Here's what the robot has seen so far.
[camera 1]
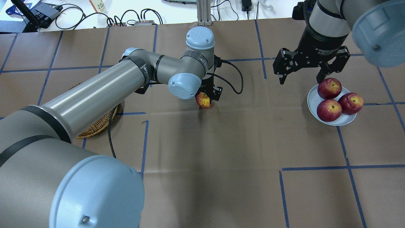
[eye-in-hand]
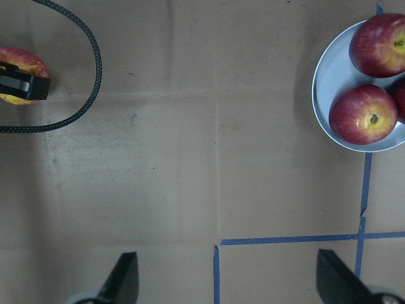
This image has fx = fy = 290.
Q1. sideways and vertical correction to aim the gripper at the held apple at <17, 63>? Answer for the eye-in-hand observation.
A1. 24.3 centimeters left, then 14.7 centimeters up

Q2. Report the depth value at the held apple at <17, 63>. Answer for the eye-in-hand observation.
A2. 36.0 centimeters

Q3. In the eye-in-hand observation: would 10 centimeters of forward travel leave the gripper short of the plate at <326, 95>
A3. yes

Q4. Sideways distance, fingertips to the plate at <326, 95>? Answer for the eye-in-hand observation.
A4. 16.2 centimeters right

